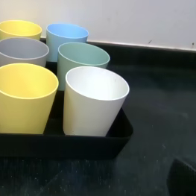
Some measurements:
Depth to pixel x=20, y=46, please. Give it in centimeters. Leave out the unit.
33
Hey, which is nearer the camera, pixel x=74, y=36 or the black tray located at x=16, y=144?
black tray located at x=16, y=144
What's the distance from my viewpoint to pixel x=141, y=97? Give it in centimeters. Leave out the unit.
45
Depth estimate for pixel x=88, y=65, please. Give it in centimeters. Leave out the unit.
30
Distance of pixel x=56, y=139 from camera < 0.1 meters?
no
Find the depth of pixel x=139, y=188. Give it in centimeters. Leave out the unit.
28
